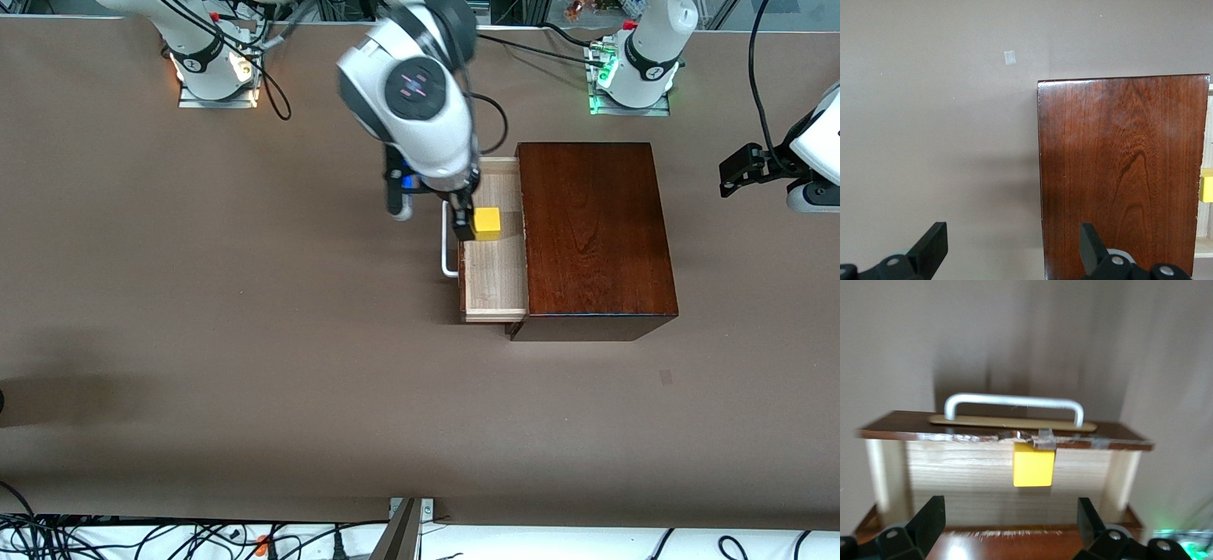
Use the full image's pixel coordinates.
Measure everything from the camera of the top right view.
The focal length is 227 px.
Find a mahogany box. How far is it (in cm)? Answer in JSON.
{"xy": [1120, 175], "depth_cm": 35.8}
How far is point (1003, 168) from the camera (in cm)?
57.3
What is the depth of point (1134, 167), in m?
0.356
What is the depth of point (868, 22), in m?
0.520
